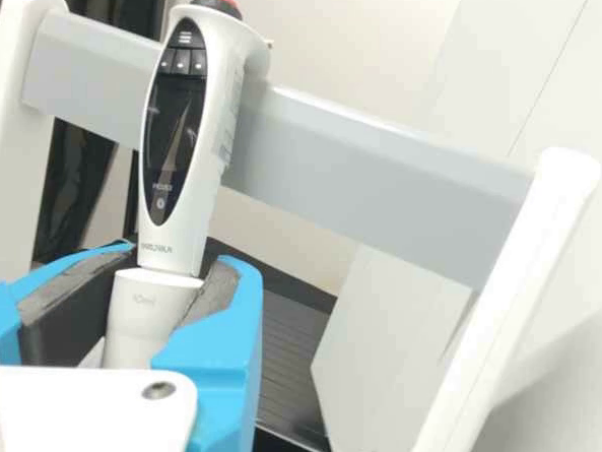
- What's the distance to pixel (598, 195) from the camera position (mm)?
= 220
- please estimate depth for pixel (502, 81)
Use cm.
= 30.4
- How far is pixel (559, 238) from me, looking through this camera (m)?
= 0.162
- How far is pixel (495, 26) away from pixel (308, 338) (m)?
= 0.481
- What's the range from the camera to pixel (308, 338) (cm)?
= 66.4
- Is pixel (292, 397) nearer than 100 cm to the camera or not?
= yes
